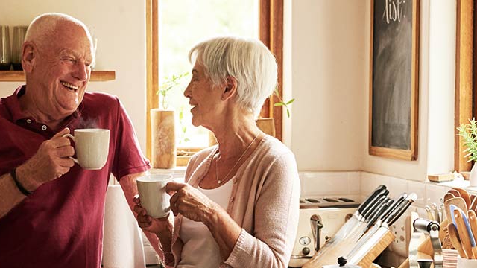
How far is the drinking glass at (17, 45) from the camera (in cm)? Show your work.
Opposite edges: (20, 25), (14, 70)
Real size ≈ 16.5 cm
Apparent size = √((20 − 14)² + (70 − 25)²) = 45 px
Focal length ≈ 920 px
Distance from the camera = focal length × real size / apparent size = 920 × 16.5 / 45 = 337.3 cm
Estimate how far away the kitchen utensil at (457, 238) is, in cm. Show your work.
Opposite edges: (450, 223), (468, 257)
Real size ≈ 11.8 cm
Apparent size = √((468 − 450)² + (257 − 223)²) = 38 px
Distance from the camera = focal length × real size / apparent size = 920 × 11.8 / 38 = 285.7 cm
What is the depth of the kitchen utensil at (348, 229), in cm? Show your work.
Opposite edges: (387, 187), (312, 267)
Real size ≈ 36.5 cm
Apparent size = √((387 − 312)² + (267 − 187)²) = 110 px
Distance from the camera = focal length × real size / apparent size = 920 × 36.5 / 110 = 305.3 cm
